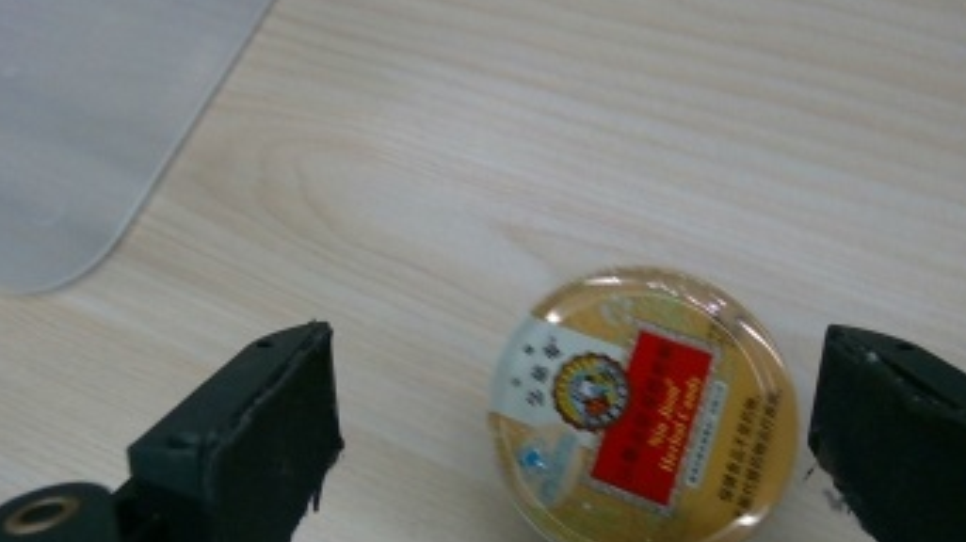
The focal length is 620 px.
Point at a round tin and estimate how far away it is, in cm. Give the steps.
Location: (642, 419)
Endpoints: (490, 419), (795, 419)
Size in the image = 795 - 490 = 305 px
Actual size ≈ 6.9 cm
Distance from the camera = focal length * actual size / size in the image = 620 * 6.9 / 305 = 14.0 cm
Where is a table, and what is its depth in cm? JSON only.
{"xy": [659, 136], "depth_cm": 18.9}
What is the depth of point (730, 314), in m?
0.145
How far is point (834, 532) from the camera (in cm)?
15.1
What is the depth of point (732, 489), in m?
0.134
